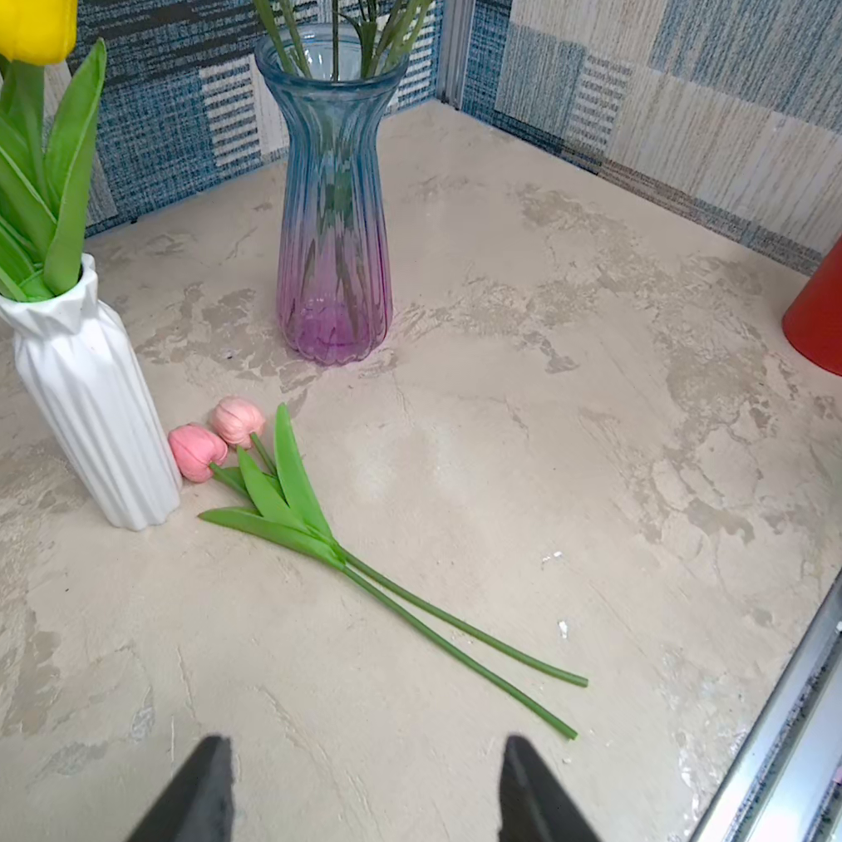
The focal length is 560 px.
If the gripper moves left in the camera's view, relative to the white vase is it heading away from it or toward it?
Toward it
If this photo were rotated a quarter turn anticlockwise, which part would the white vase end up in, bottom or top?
Bottom
